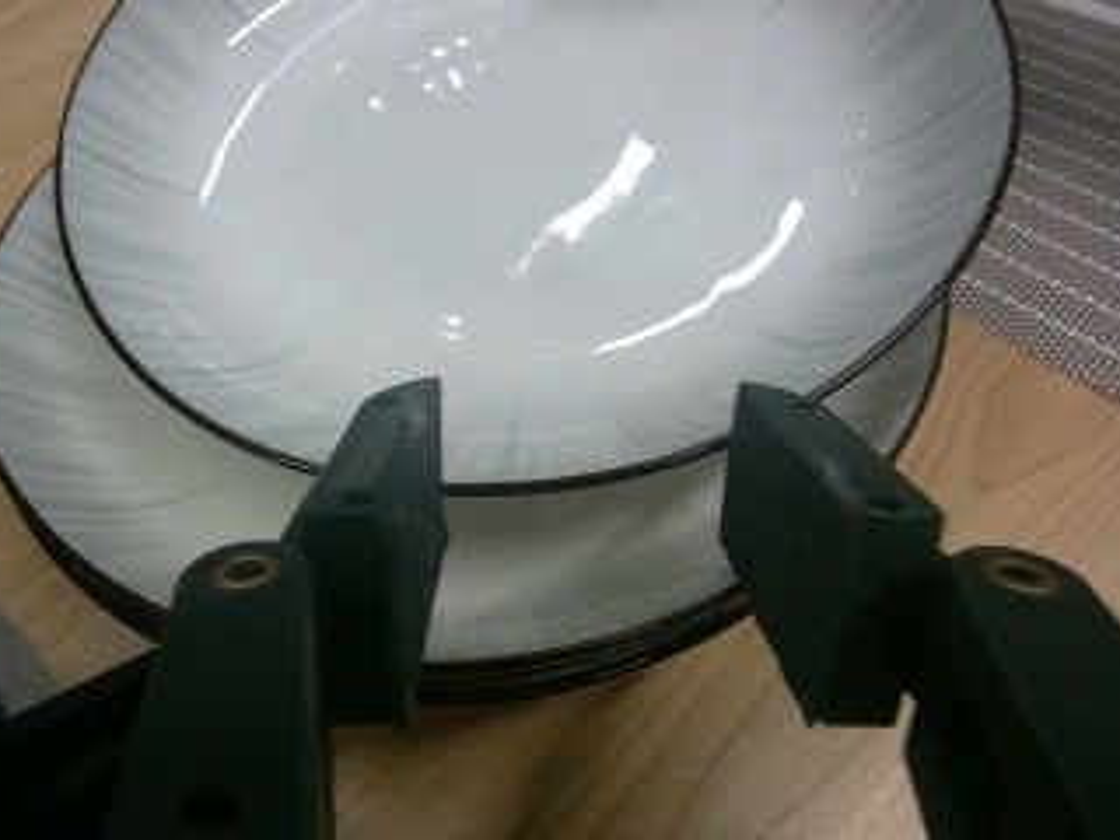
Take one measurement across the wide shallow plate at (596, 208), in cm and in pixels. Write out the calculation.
Real size ~ 15.9 cm
Edges: (68, 246), (971, 246)
Size in the image = 971 - 68 = 903 px
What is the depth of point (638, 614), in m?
0.100
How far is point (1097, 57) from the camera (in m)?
0.236
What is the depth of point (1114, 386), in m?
0.164
